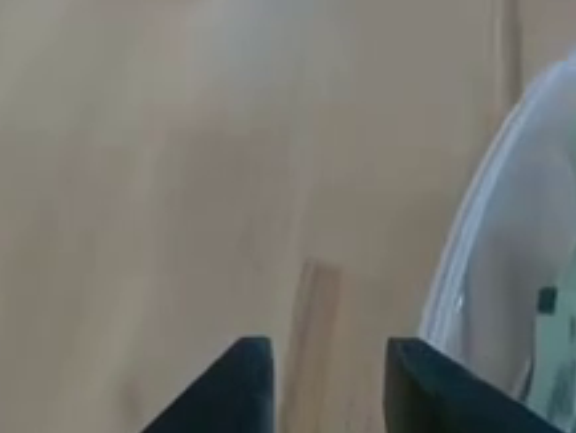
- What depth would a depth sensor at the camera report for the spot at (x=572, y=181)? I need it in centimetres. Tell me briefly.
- 25.1cm from the camera.
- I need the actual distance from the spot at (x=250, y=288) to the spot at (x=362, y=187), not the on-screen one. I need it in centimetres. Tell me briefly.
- About 4.6cm, straight-line.
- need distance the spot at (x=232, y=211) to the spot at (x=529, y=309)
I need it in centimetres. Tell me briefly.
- Approximately 8.4cm.
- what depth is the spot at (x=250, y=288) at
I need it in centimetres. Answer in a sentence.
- I'd say 22.2cm.
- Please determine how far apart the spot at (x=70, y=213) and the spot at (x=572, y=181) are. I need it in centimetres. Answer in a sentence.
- They're about 14.1cm apart.
